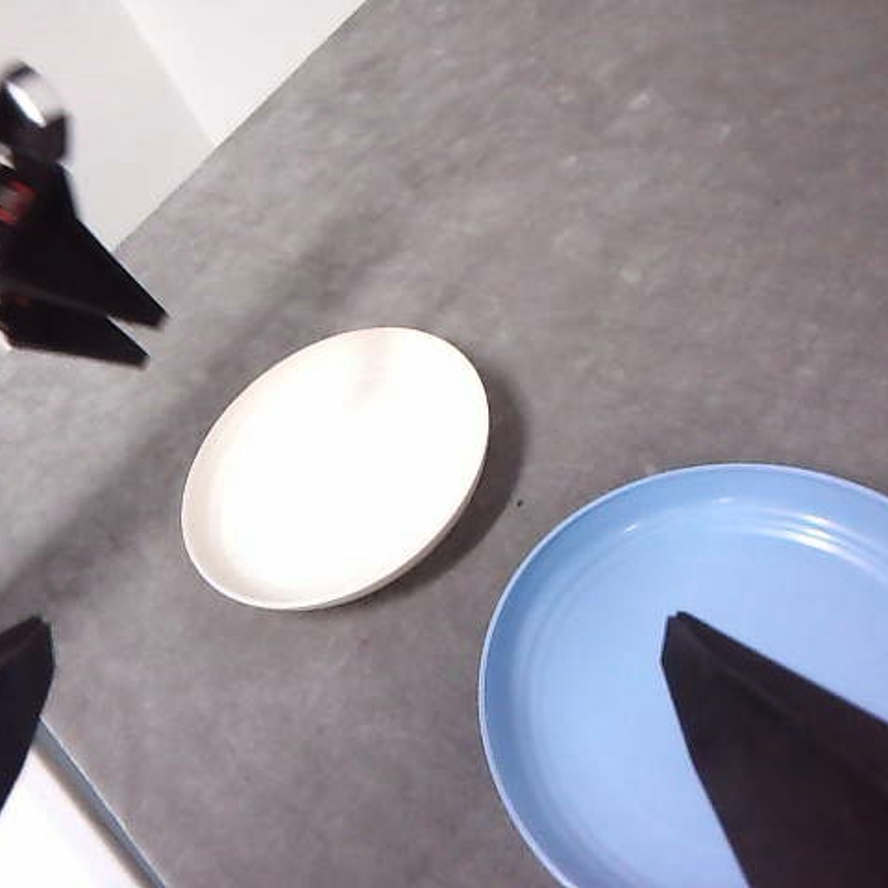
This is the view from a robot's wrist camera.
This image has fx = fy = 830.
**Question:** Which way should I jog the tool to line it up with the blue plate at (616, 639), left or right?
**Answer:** Going by the photo, right.

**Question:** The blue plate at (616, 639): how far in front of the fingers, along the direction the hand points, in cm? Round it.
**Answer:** Close to 21cm.

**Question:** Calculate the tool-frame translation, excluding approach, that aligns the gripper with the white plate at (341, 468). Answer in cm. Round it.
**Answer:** It's 1cm left and 13cm down.

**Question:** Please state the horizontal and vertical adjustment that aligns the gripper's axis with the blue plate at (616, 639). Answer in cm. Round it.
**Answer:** You'd move 11cm right and 14cm down.

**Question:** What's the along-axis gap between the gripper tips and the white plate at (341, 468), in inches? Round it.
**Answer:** Roughly 14in.

